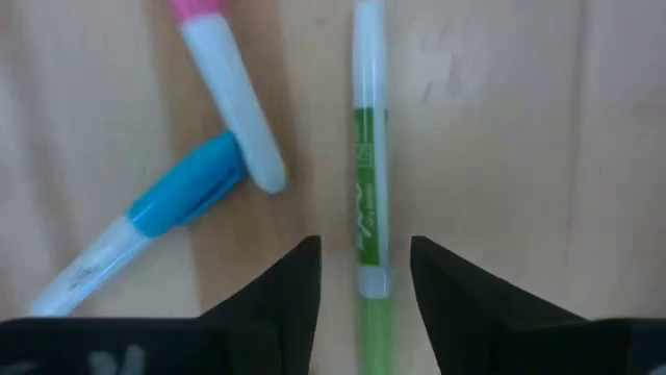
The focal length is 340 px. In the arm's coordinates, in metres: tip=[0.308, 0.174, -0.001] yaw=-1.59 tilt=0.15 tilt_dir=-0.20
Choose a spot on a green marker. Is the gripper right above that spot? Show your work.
Green marker: at (366, 156)
Where the gripper would land: (367, 246)
Offset right in the image ≈ -0.002 m
Offset up in the image ≈ 0.029 m
Image right, in the arm's axes = (cos(yaw), sin(yaw)) = (cos(-1.59), sin(-1.59)) = (-0.019, -1.000)
Image up, in the arm's axes = (-sin(yaw), cos(yaw)) = (1.000, -0.019)
Move = offset right · image right + offset up · image up = -0.002 · (-0.019, -1.000) + 0.029 · (1.000, -0.019) = (0.029, 0.001) m
Goal = tip + move = (0.308, 0.174) + (0.029, 0.001) = (0.337, 0.175) m
Length of the move = √(0.029² + 0.001²) = 0.029 m
Lined up (within 0.02 m)? 0.029 ≥ 0.02, so no
